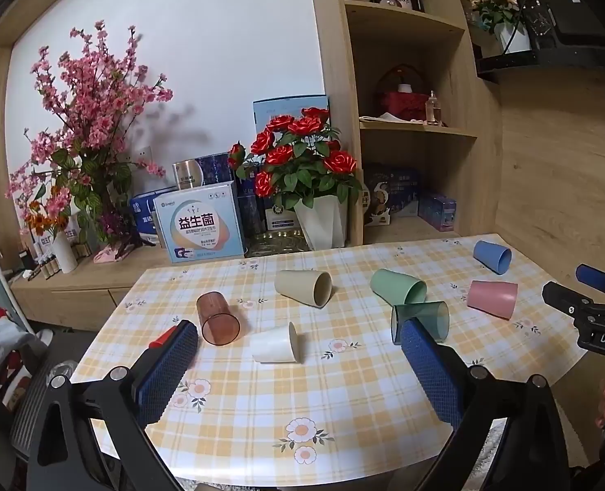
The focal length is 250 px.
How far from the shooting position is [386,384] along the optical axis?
31.6 cm

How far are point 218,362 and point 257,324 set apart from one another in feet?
0.379

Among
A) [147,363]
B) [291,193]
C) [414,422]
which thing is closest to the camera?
[147,363]

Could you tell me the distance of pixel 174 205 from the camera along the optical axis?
727 millimetres

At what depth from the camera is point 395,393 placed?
29.8 centimetres

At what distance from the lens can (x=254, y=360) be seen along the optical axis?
0.385 metres

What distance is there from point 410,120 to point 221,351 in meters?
0.883

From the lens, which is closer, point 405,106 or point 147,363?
point 147,363

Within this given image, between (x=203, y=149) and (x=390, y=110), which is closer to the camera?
(x=390, y=110)

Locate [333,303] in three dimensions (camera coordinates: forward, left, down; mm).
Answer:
(508, -64, 120)

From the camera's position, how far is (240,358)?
0.389 metres

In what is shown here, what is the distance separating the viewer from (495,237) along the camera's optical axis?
70.0 centimetres

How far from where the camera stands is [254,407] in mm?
300

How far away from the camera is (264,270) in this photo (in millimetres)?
657

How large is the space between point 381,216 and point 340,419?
77.3 cm

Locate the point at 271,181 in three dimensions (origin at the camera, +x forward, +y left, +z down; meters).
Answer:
(0.623, 0.080, -0.164)

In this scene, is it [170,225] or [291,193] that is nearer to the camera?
[291,193]

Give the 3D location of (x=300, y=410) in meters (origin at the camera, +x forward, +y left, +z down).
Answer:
(0.292, 0.002, 0.227)

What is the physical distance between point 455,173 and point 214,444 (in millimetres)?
1003

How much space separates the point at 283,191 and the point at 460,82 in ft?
2.344

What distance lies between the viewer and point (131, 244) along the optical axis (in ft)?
3.121

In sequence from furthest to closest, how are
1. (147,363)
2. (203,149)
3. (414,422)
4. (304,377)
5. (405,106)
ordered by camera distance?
1. (203,149)
2. (405,106)
3. (304,377)
4. (414,422)
5. (147,363)

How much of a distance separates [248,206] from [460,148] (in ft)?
2.610
